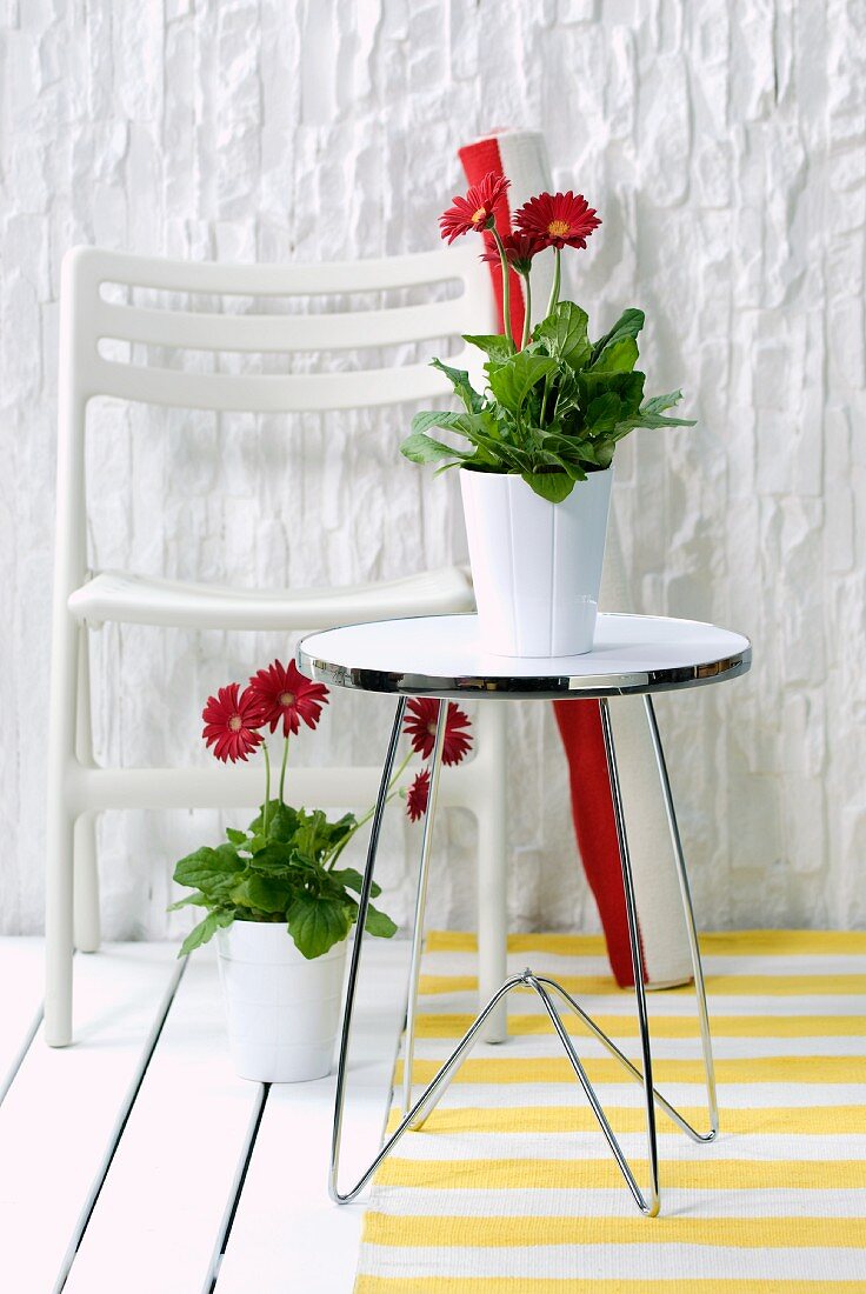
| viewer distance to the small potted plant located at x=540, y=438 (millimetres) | 1871 |
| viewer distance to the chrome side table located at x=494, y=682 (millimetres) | 1800 |
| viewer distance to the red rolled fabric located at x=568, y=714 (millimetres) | 2554 |
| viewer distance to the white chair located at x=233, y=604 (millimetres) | 2294 |
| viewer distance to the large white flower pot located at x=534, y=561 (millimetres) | 1910 |
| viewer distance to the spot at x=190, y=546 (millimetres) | 2681 |
